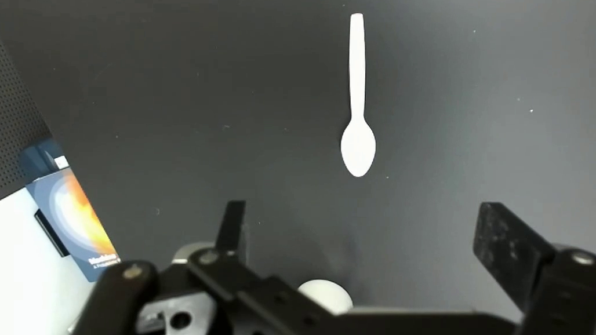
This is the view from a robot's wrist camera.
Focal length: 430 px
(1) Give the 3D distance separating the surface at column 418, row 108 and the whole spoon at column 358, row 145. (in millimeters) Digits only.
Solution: 64
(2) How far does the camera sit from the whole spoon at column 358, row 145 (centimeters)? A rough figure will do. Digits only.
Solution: 41
